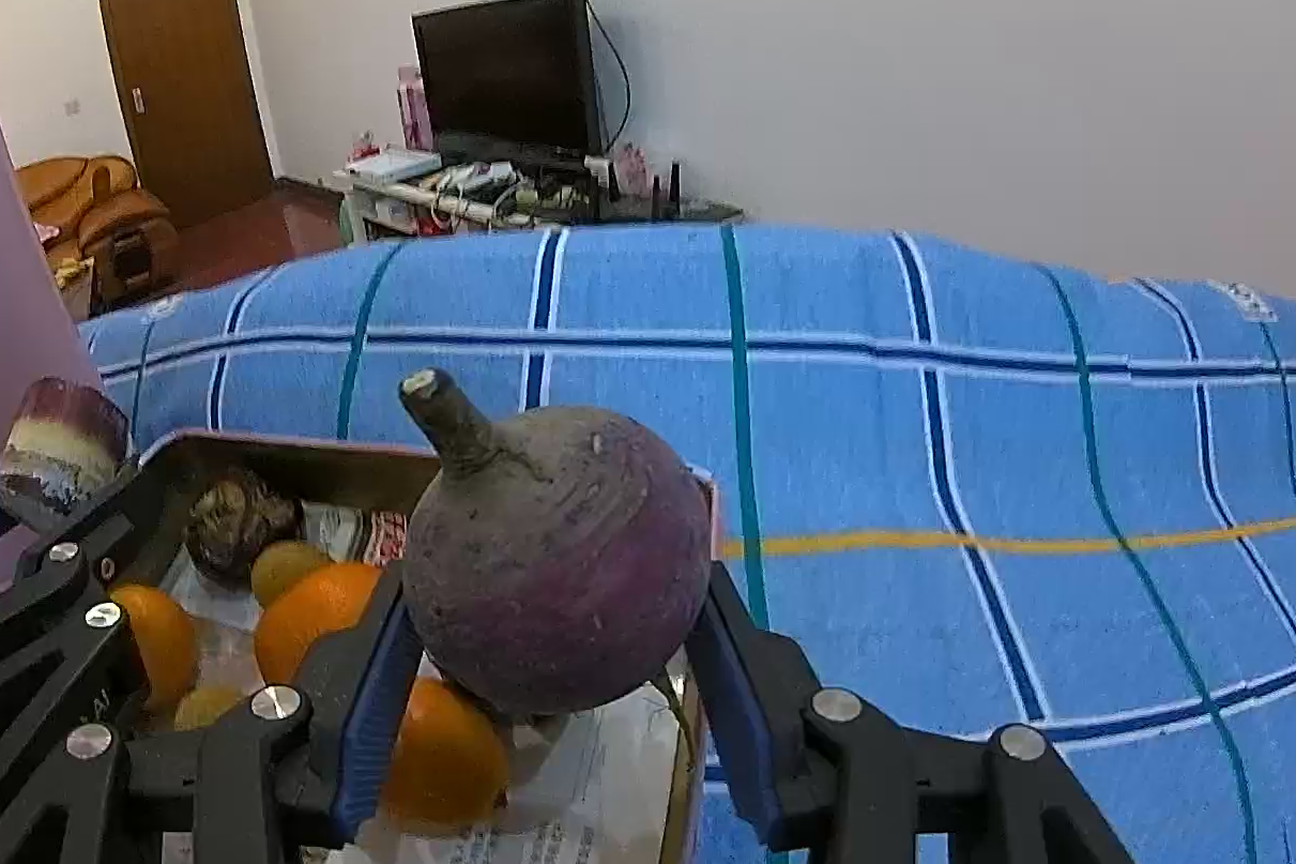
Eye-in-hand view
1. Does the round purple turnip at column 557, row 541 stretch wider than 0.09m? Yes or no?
no
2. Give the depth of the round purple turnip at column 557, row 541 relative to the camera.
0.085m
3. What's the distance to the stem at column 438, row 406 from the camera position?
0.088m
